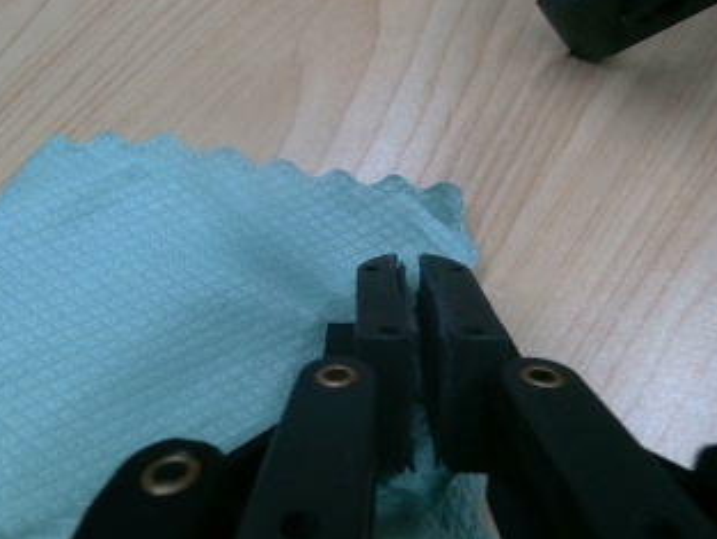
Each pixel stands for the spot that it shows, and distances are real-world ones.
| the point at (x=356, y=370) distance from the point at (x=695, y=331) | 3.4 inches |
| the point at (x=676, y=118) distance from the point at (x=241, y=352) | 5.0 inches |
| the point at (x=372, y=200) distance from the point at (x=647, y=400) | 2.9 inches |
